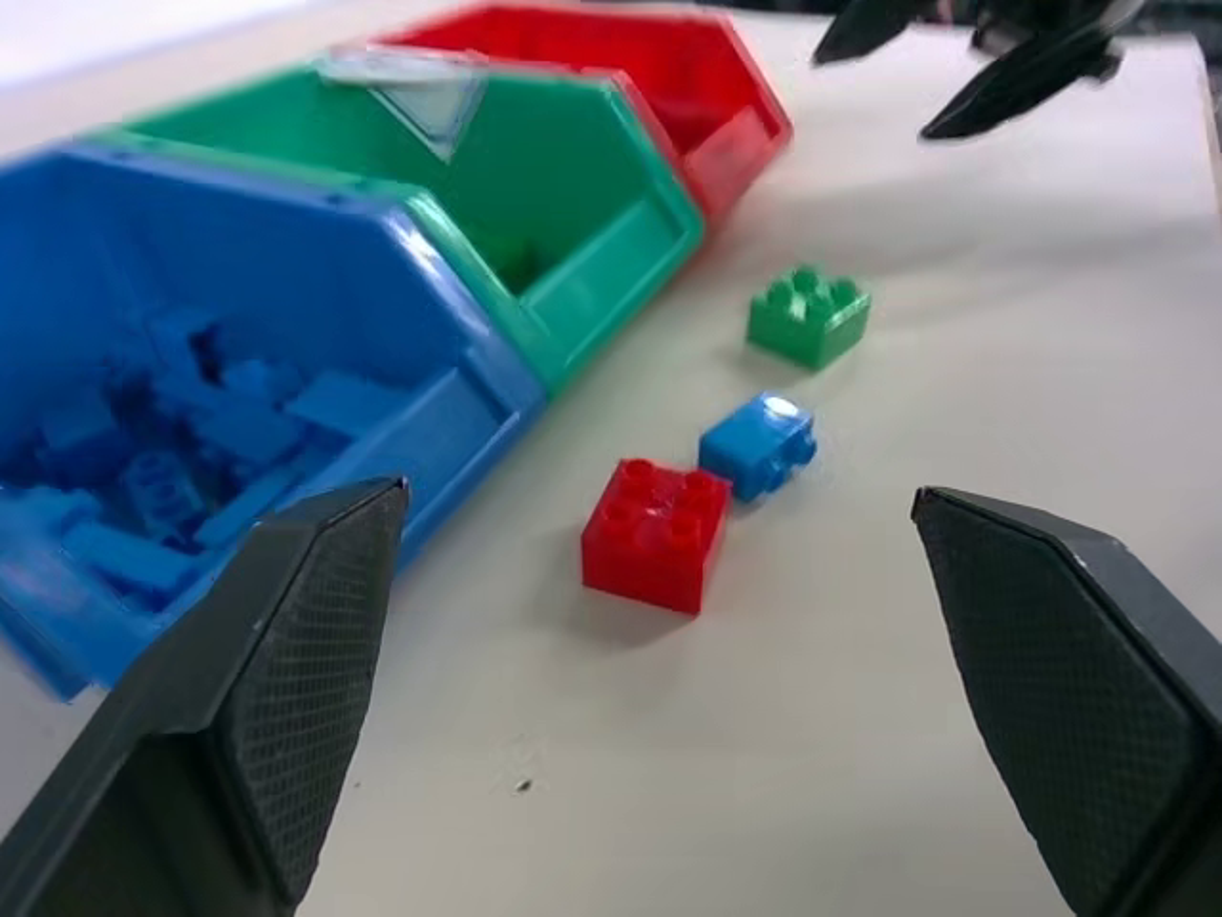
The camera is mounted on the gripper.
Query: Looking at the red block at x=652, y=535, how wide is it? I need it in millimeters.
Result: Approximately 32 mm.
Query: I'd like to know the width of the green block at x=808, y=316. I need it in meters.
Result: About 0.040 m across.
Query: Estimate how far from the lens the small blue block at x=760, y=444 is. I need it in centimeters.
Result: About 21.8 cm from the camera.
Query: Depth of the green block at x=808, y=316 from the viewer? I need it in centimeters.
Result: I'd estimate 26.8 cm.
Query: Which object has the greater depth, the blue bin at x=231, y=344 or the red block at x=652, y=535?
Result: The blue bin sits farther back.
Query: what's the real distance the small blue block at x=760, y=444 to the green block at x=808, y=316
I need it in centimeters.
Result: roughly 7.4 cm
